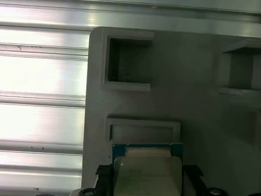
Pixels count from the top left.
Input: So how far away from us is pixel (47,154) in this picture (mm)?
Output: about 203 millimetres
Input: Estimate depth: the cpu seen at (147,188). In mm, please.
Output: about 148 millimetres
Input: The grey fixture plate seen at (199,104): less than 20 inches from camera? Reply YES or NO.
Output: YES
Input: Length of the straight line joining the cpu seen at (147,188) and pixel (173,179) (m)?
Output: about 0.017 metres
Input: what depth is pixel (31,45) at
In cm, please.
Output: about 19.4 centimetres
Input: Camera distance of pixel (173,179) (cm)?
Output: about 14.9 centimetres
